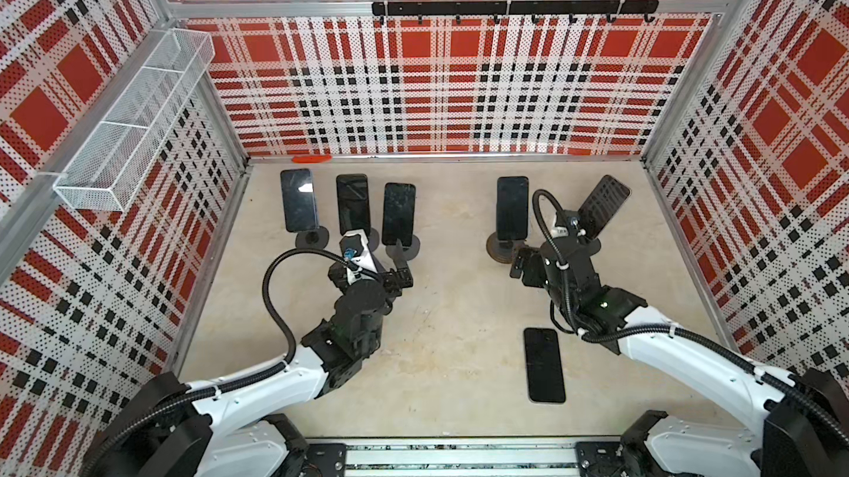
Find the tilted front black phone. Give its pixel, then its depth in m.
(545, 376), 0.843 m
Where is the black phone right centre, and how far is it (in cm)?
(505, 187), 93.8 cm
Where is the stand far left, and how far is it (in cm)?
(308, 241), 105.2 cm
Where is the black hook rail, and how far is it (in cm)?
(610, 8), 89.4 cm
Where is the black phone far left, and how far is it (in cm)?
(293, 180), 99.4 cm
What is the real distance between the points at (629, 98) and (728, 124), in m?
0.24
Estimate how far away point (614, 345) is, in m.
0.58
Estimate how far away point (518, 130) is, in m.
1.23
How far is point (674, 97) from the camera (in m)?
1.10
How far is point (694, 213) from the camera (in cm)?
108.9
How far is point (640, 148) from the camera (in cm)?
124.9
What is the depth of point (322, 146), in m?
1.27
